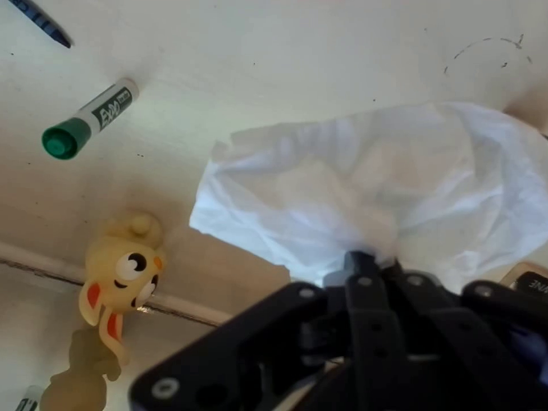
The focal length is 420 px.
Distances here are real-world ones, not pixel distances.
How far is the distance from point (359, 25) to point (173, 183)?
0.672ft

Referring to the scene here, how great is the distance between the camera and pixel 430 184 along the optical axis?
0.463ft

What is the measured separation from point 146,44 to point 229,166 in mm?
212

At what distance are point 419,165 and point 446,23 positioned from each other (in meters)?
0.23

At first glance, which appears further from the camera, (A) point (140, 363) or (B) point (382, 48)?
(A) point (140, 363)

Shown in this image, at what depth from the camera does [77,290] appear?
449 mm

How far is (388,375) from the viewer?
0.08 m

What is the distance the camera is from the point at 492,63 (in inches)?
13.07

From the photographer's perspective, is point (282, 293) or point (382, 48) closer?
point (282, 293)

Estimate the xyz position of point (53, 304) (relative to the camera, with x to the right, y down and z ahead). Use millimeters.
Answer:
(-235, 106, 459)

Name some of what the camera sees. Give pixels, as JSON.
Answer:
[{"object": "white paper towel", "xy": [427, 166]}]

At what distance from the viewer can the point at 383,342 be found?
3.54 inches

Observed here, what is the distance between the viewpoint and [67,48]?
31.9 cm

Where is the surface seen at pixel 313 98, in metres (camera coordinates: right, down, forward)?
(0.033, -0.088, 0.343)

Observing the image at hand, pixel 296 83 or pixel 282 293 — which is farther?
pixel 296 83

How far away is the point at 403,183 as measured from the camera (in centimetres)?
14.1

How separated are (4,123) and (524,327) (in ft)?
1.27

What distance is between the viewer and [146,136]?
0.36 metres
